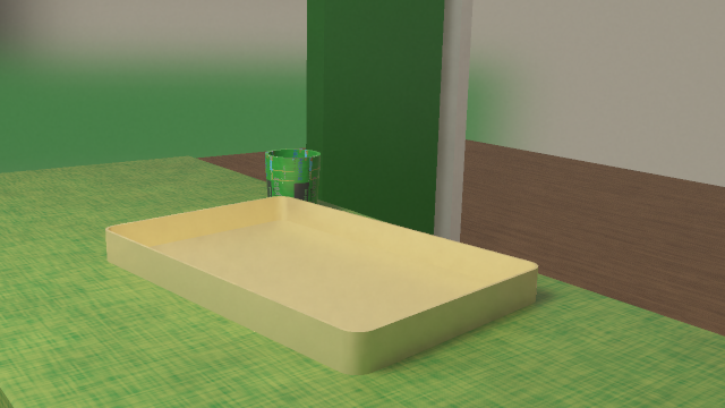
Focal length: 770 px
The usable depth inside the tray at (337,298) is 30 mm.
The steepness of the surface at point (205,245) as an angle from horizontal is 0 deg.
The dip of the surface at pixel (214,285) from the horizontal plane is 90 deg.
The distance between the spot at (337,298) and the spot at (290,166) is 300 mm.
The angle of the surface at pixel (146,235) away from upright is 0 deg.
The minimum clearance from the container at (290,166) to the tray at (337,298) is 11 mm.
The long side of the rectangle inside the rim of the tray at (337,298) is 372 mm.
